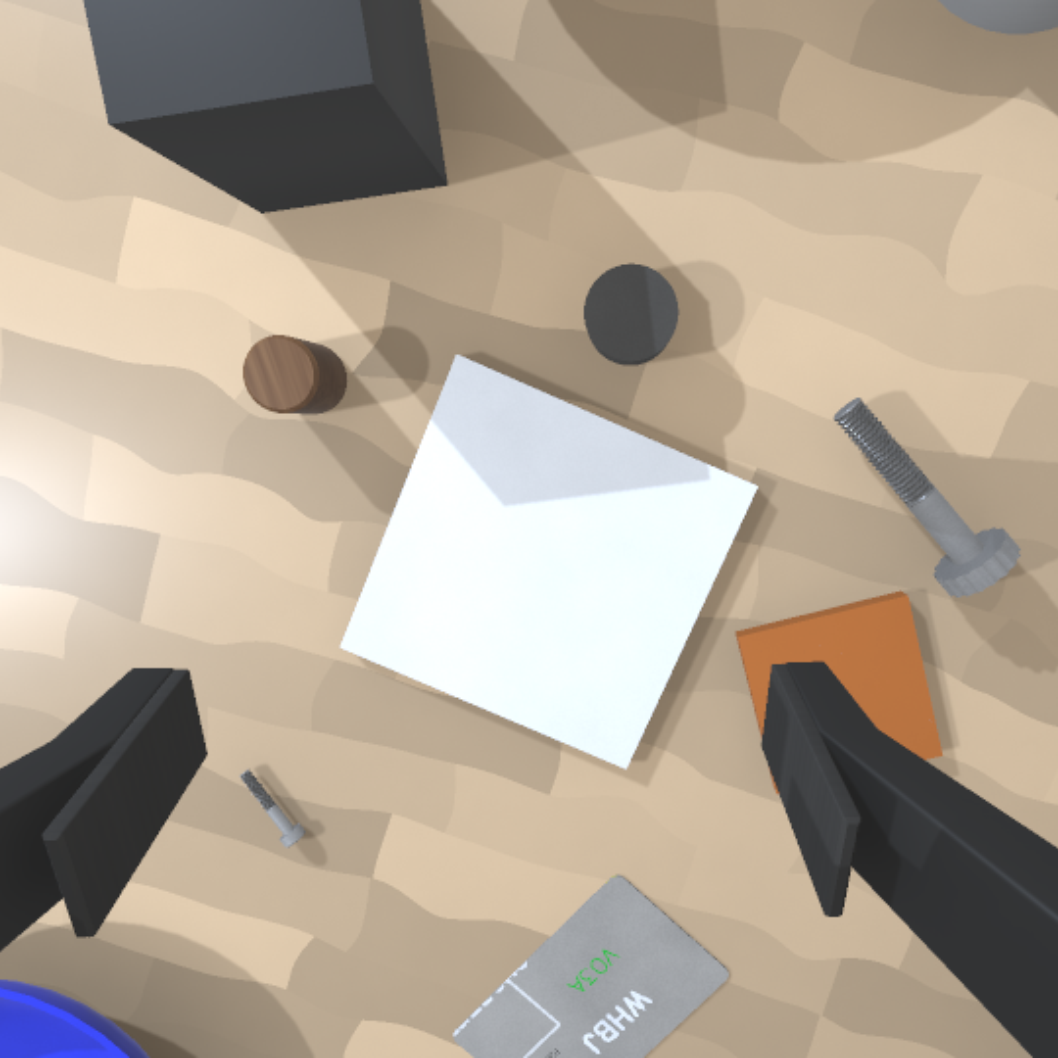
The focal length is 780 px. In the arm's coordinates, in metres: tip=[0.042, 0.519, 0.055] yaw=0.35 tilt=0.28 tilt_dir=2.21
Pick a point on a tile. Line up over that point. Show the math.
Tile: at (545, 563)
Going straight down, the gripper lands at: (557, 558)
Gap right in the picture ≈ -0.004 m
Gap up in the picture ≈ -0.001 m
Picture right, in the arm's axes = (cos(yaw), sin(yaw)) = (cos(0.35), sin(0.35)) = (0.939, 0.343)
Picture up, in the arm's axes = (-sin(yaw), cos(yaw)) = (-0.343, 0.939)
Move = gap right · picture right + gap up · picture up = -0.004 · (0.939, 0.343) + (-0.001) · (-0.343, 0.939) = (-0.003, -0.002) m
Goal = tip + move = (0.042, 0.519) + (-0.003, -0.002) = (0.039, 0.517) m
Length of the move = √((-0.003)² + (-0.002)²) = 0.004 m
Already lined up (within 0.02 m)? 0.004 < 0.02, so yes
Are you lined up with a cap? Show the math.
Cap: at (631, 314)
Going straight down, the gripper lands at: (557, 558)
Gap right in the picture ≈ 0.022 m
Gap up in the picture ≈ 0.073 m
Picture right, in the arm's axes = (cos(yaw), sin(yaw)) = (cos(0.35), sin(0.35)) = (0.939, 0.343)
Picture up, in the arm's axes = (-sin(yaw), cos(yaw)) = (-0.343, 0.939)
Move = gap right · picture right + gap up · picture up = 0.022 · (0.939, 0.343) + 0.073 · (-0.343, 0.939) = (-0.004, 0.076) m
Goal = tip + move = (0.042, 0.519) + (-0.004, 0.076) = (0.038, 0.595) m
Length of the move = √((-0.004)² + 0.076²) = 0.076 m
Lined up (within 0.02 m)? 0.076 ≥ 0.02, so no
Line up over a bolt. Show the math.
Bolt: at (964, 549)
Going straight down, the gripper lands at: (557, 558)
Gap right in the picture ≈ 0.120 m
Gap up in the picture ≈ 0.006 m
Picture right, in the arm's axes = (cos(yaw), sin(yaw)) = (cos(0.35), sin(0.35)) = (0.939, 0.343)
Picture up, in the arm's axes = (-sin(yaw), cos(yaw)) = (-0.343, 0.939)
Move = gap right · picture right + gap up · picture up = 0.120 · (0.939, 0.343) + 0.006 · (-0.343, 0.939) = (0.111, 0.047) m
Goal = tip + move = (0.042, 0.519) + (0.111, 0.047) = (0.153, 0.566) m
Length of the move = √(0.111² + 0.047²) = 0.121 m
Already lined up (within 0.02 m)? 0.121 ≥ 0.02, so no
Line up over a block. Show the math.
Block: at (275, 95)
Going straight down, the gripper lands at: (557, 558)
Gap right in the picture ≈ -0.054 m
Gap up in the picture ≈ 0.110 m
Picture right, in the arm's axes = (cos(yaw), sin(yaw)) = (cos(0.35), sin(0.35)) = (0.939, 0.343)
Picture up, in the arm's axes = (-sin(yaw), cos(yaw)) = (-0.343, 0.939)
Move = gap right · picture right + gap up · picture up = -0.054 · (0.939, 0.343) + 0.110 · (-0.343, 0.939) = (-0.088, 0.085) m
Goal = tip + move = (0.042, 0.519) + (-0.088, 0.085) = (-0.046, 0.604) m
Length of the move = √((-0.088)² + 0.085²) = 0.122 m
Already lined up (within 0.02 m)? 0.122 ≥ 0.02, so no
